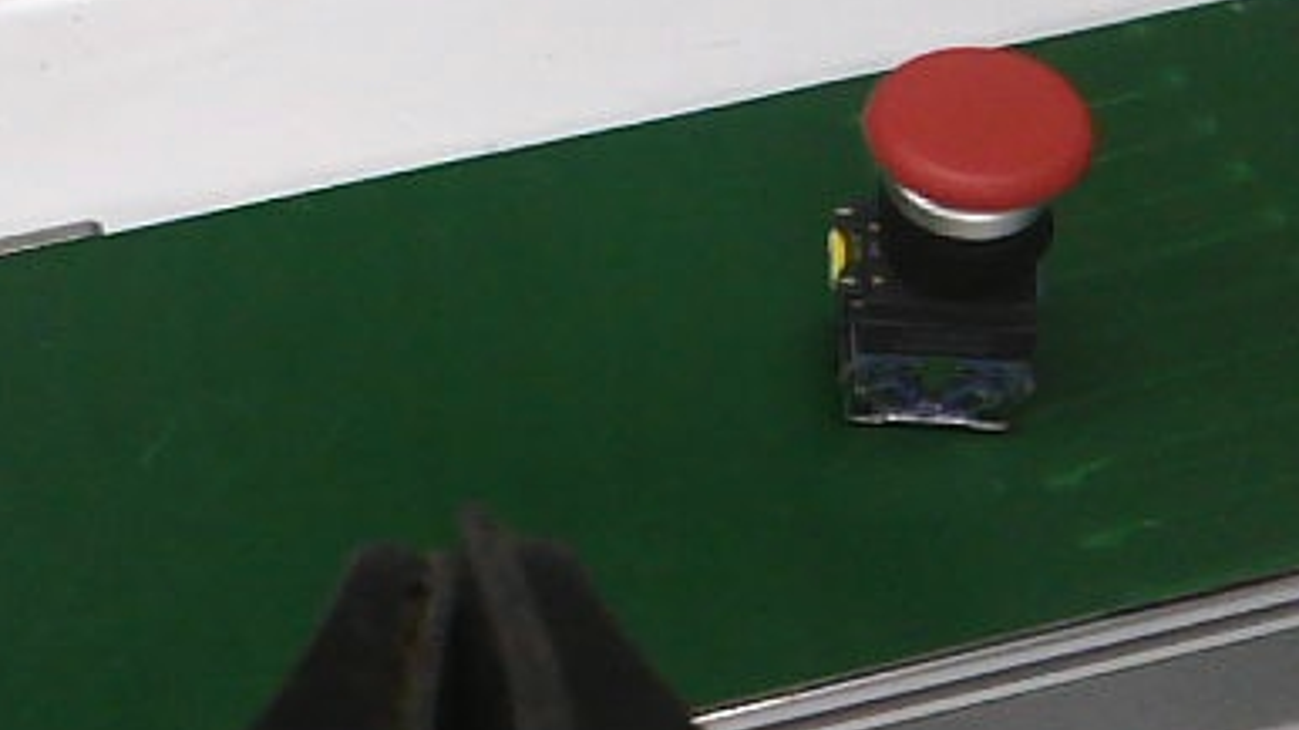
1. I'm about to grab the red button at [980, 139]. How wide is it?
about 3.8 cm
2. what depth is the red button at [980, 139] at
about 28.8 cm
